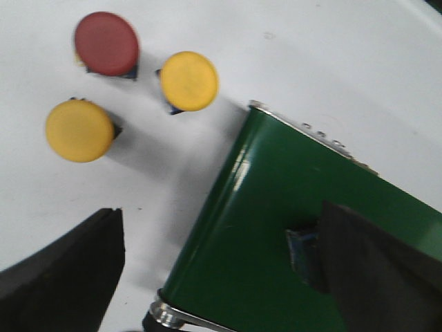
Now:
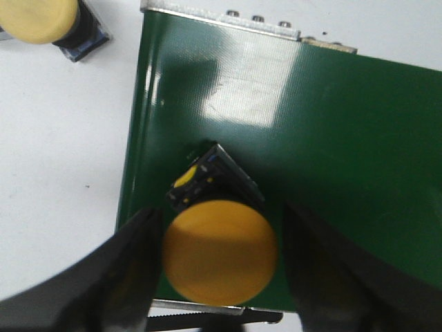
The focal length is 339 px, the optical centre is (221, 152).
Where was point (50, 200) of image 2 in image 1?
hidden
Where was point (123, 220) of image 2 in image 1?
[191, 248]
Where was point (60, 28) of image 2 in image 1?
[202, 105]
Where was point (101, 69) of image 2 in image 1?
[183, 123]
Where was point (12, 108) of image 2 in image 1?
hidden
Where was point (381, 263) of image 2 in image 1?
on the gripper
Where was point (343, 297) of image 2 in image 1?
on the gripper
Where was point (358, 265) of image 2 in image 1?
on the gripper
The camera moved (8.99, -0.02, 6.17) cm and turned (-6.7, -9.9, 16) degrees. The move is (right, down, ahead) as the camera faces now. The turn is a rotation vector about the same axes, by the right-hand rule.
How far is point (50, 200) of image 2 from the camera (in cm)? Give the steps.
Same point in image 1: hidden, so can't triangulate
Depth ≈ 24.9 cm
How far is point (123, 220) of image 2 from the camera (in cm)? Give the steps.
Same point in image 1: (191, 248)
Lens distortion: small
Without the rotation = (191, 248) rotated by (6.7, 9.9, -16) degrees = (271, 204)
Shift in x = 271 - 123 = 148 px
Pixels from centre = 271 - 221 = 50 px
Depth = (focal length * move right - pixels from centre * move ahead) / shift = (339 * 8.99 - 50 * 6.17) / 148 = (3047.61 - 308.5) / 148 = 2739.11 / 148 = 18.5 cm
